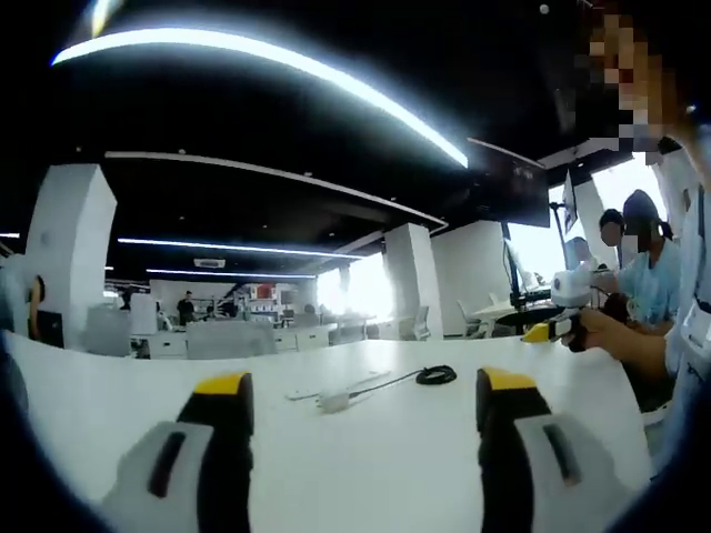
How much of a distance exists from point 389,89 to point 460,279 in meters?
4.089

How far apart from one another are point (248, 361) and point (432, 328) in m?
4.058

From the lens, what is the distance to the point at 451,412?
0.294 m

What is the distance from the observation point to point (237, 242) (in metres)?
4.841

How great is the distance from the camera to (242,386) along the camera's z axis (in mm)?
83

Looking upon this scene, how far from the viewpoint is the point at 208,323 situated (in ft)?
2.991

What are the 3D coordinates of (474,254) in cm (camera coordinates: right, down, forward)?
(246.8, -23.3, 462.6)

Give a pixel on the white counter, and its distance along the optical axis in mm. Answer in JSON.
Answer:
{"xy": [368, 466], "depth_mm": 187}

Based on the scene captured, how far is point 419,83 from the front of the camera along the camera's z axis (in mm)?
1787

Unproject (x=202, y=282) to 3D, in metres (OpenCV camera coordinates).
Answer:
(-4.437, 0.477, 5.525)

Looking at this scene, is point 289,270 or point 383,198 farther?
point 289,270

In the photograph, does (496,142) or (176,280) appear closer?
(496,142)

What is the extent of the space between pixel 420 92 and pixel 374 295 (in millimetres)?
4776

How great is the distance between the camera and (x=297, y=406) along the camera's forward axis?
0.381m

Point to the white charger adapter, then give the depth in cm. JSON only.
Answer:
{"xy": [332, 401], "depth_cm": 36.1}

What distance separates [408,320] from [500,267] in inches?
89.64

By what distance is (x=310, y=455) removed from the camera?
214 millimetres

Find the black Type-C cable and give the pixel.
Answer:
(436, 375)

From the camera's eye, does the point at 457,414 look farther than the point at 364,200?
No

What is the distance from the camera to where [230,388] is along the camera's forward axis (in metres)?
0.078
